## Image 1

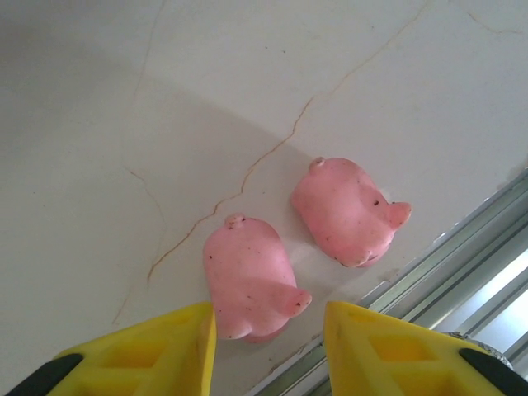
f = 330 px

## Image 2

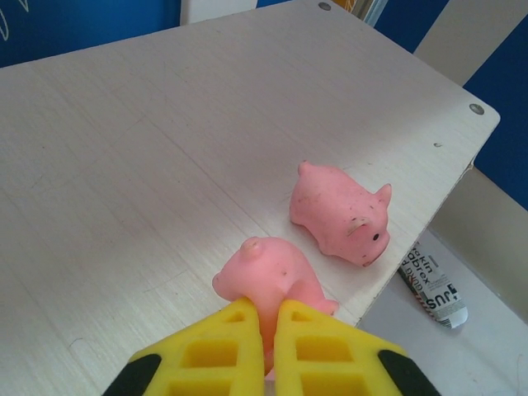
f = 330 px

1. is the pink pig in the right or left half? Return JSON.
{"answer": "right"}
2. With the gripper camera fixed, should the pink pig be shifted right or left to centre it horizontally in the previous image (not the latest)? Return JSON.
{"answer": "left"}
